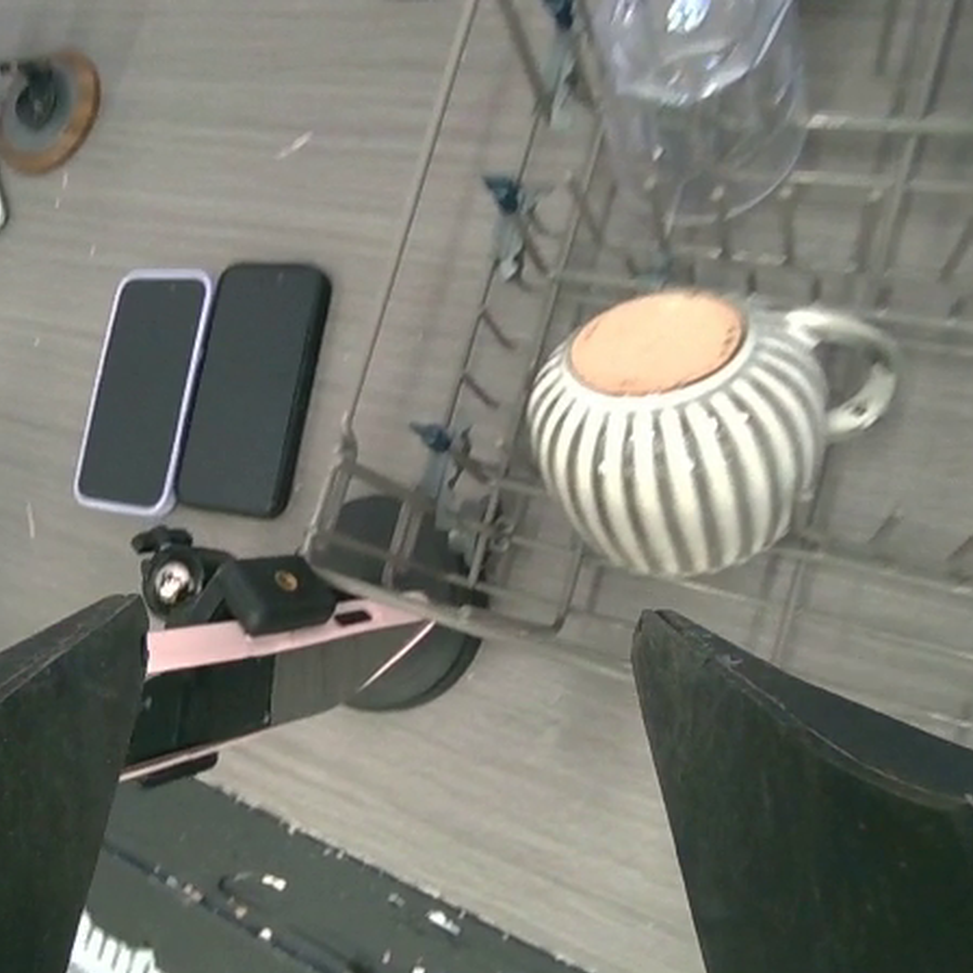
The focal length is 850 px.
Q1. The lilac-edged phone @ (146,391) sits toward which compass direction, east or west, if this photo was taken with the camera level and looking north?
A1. west

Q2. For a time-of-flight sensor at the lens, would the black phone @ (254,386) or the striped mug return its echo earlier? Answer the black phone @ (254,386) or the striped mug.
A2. the striped mug

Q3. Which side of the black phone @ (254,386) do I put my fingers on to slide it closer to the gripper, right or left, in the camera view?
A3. left

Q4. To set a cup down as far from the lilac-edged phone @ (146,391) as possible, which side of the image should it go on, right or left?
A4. right

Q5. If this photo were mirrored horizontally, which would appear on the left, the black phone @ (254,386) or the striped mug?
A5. the striped mug

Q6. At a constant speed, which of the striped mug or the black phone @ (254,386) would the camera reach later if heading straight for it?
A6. the black phone

